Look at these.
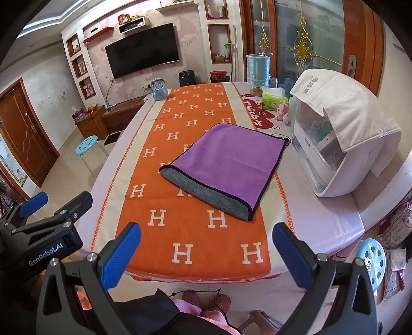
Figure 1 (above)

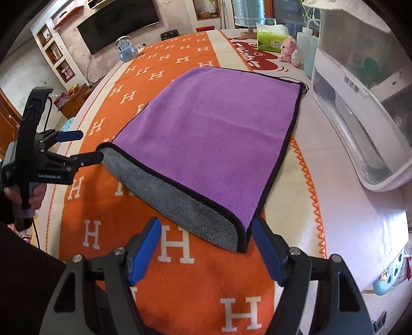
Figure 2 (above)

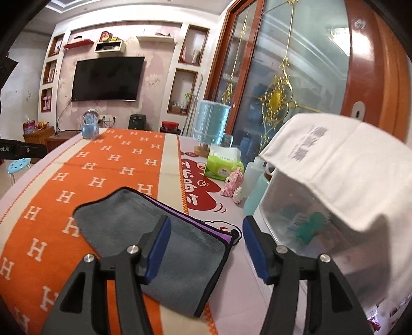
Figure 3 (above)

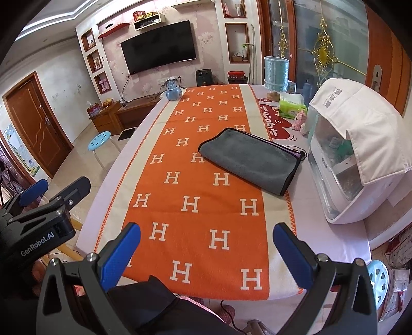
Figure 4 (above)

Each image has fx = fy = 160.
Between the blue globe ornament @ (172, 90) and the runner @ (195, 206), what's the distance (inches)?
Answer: Approximately 31.2 inches.
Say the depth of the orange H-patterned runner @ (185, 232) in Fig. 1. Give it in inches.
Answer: Approximately 13.6 inches.
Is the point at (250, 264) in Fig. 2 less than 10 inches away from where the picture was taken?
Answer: Yes.
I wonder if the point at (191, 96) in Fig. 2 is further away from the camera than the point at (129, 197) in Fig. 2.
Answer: Yes.
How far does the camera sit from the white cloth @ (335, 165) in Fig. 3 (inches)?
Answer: Approximately 4.7 inches.
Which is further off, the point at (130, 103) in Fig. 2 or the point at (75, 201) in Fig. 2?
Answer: The point at (130, 103) in Fig. 2.
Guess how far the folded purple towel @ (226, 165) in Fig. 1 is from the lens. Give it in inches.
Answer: Approximately 18.3 inches.
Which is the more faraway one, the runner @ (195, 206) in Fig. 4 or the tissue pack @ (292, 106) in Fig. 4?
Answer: The tissue pack.
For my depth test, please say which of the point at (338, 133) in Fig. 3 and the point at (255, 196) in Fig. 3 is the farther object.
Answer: The point at (255, 196) in Fig. 3.
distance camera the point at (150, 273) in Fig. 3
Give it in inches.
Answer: Approximately 2.5 inches.
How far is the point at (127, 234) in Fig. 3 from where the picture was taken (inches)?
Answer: Approximately 10.0 inches.
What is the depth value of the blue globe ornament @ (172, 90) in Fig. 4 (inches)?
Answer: Approximately 34.0 inches.
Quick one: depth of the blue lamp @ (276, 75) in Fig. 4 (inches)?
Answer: Approximately 24.6 inches.
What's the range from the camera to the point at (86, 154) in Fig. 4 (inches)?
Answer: Approximately 87.6 inches.
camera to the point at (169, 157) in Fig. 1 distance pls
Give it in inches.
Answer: Approximately 20.6 inches.
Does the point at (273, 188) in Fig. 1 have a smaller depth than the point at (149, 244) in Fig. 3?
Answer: No.
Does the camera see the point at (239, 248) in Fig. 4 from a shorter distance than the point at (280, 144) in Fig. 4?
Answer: Yes.
